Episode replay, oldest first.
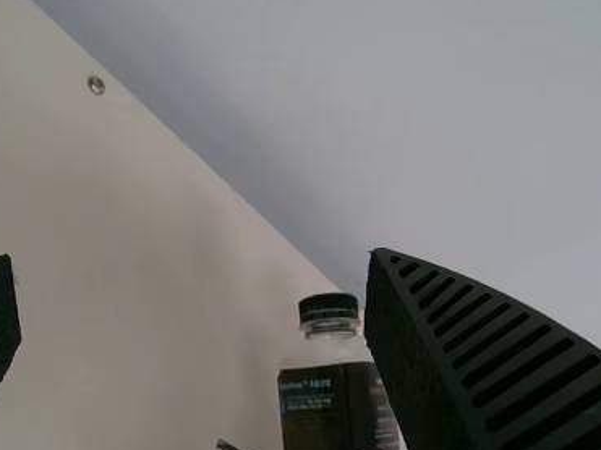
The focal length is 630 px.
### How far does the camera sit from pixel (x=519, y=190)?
57.3 cm

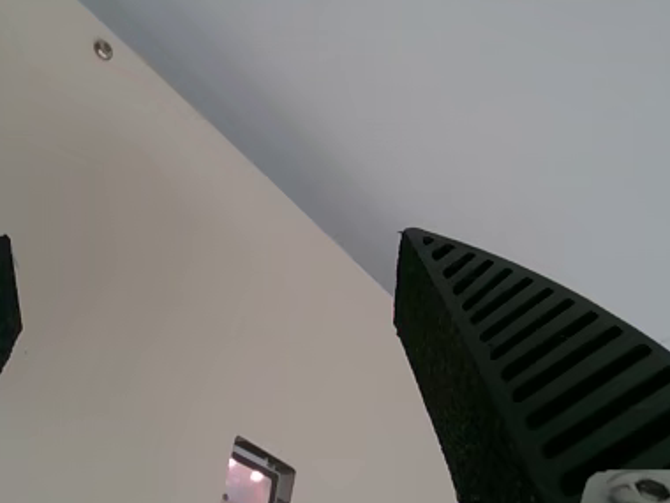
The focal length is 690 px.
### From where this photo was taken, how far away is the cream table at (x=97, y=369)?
37.8 cm

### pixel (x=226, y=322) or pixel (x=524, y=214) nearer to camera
pixel (x=226, y=322)

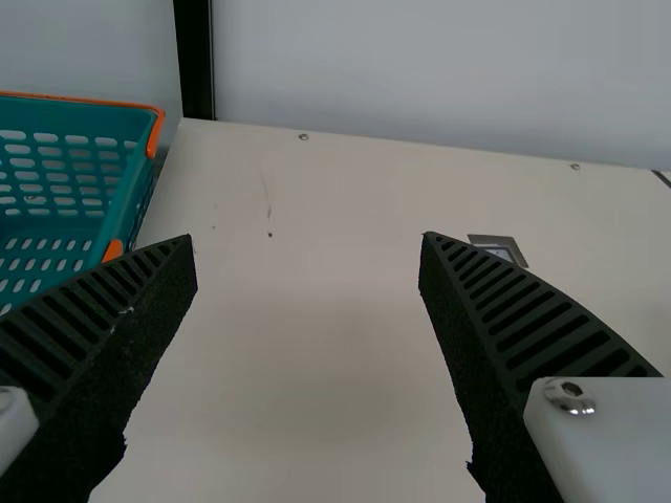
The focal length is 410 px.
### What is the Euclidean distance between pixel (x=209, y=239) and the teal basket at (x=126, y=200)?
9.7 cm

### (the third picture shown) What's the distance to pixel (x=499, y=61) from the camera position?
61.4 cm

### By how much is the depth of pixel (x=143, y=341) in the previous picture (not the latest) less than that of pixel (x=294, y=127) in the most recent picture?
25.5 cm

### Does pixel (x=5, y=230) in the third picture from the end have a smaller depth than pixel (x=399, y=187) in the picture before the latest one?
yes

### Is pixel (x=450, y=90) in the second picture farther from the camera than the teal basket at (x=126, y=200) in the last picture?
yes

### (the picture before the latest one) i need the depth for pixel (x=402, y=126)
56.9 cm

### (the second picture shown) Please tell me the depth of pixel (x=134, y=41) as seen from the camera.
52.6 cm

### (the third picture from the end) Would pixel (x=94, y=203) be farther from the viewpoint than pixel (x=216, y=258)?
no

